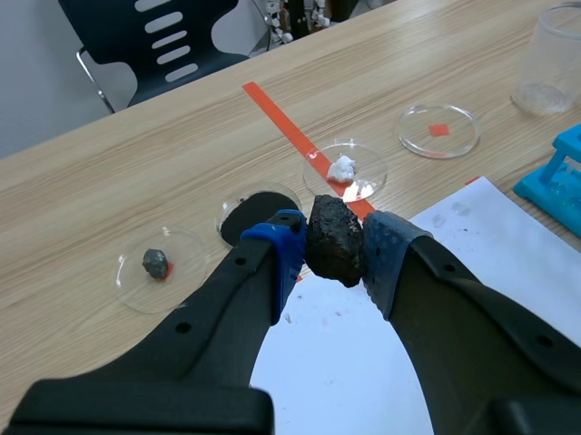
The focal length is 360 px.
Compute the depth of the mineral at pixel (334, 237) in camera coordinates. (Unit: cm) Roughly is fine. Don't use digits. Thirteen centimetres
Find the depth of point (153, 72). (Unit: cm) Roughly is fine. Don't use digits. Ninety-nine centimetres
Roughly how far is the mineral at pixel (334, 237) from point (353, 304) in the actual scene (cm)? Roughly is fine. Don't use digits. Eighteen centimetres
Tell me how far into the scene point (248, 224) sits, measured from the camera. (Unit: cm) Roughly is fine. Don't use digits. Thirty-five centimetres
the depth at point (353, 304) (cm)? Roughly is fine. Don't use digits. Twenty-nine centimetres
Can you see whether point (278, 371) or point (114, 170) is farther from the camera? Point (114, 170)
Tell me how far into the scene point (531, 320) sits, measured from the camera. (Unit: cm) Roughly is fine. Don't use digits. Seven centimetres
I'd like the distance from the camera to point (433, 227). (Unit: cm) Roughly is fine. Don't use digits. Thirty-three centimetres
